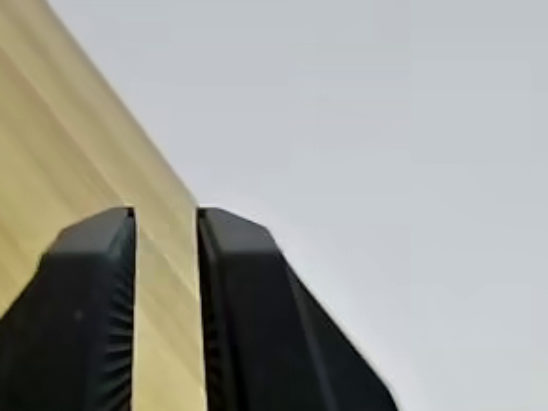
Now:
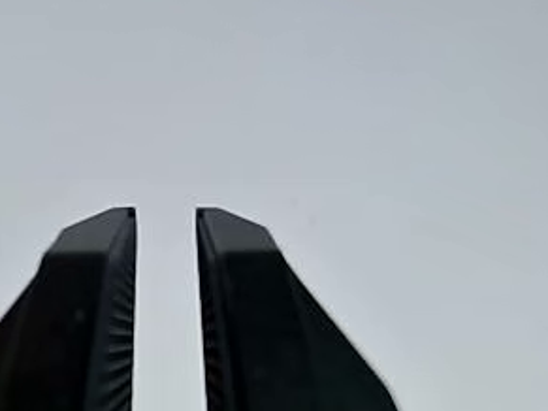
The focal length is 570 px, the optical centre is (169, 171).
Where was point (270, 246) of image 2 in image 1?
on the gripper
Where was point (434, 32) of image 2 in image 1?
out of view
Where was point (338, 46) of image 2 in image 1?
out of view
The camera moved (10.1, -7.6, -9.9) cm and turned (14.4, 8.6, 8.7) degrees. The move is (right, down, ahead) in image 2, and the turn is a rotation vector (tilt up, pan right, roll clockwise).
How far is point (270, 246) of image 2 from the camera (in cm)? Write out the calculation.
Same point in image 1: it moves with the camera, so can't triangulate
Estimated depth ~ 7.6 cm
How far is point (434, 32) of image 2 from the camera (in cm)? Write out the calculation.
Same point in image 1: out of view, so can't triangulate
Estimated depth ~ 73.6 cm
